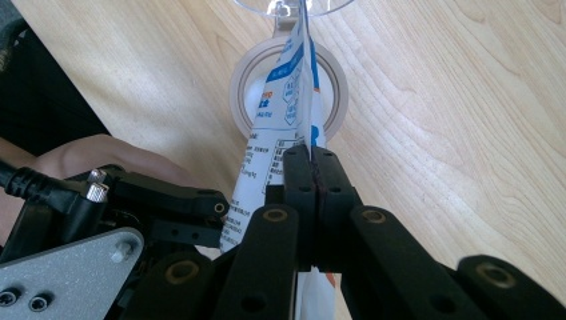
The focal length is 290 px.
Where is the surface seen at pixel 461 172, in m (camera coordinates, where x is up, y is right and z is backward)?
(-0.013, 0.182, -0.294)

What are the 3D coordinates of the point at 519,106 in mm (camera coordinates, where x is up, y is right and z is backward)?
(55, 240, -291)

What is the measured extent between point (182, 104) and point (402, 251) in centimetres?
26.1

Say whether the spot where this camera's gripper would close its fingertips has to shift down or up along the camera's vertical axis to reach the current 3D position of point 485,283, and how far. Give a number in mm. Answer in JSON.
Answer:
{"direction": "down", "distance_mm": 17}

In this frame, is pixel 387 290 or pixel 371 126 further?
pixel 371 126

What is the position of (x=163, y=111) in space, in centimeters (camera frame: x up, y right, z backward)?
(4.7, -11.5, -27.9)

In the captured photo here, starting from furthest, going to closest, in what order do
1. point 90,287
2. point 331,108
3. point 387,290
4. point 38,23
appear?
point 38,23 > point 331,108 > point 90,287 > point 387,290

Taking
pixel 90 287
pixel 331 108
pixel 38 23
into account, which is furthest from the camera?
pixel 38 23

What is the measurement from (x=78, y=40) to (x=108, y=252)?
0.862 ft

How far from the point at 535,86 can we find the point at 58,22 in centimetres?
47.2

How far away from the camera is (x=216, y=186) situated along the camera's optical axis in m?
0.28

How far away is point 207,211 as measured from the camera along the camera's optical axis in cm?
14.7

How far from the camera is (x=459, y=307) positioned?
4.7cm

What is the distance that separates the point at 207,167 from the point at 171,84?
0.09 meters

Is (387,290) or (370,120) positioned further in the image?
(370,120)

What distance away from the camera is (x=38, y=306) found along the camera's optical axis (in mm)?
89

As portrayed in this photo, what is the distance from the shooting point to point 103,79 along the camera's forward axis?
0.906 feet

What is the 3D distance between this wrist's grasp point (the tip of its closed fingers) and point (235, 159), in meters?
0.18

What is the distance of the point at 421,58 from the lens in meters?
0.28

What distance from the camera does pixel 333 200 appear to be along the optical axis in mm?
81

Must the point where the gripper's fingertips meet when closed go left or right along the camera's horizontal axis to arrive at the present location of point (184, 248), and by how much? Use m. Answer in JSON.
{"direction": "left", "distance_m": 0.059}

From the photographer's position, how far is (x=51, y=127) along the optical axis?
0.33 m

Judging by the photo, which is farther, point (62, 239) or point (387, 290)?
point (62, 239)

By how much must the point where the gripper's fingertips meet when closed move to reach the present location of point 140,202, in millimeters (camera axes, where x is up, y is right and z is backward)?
(-13, -76, -24)

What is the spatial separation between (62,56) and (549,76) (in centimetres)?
48.0

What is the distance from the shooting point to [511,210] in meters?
0.30

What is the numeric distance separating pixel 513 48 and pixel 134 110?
37.9 centimetres
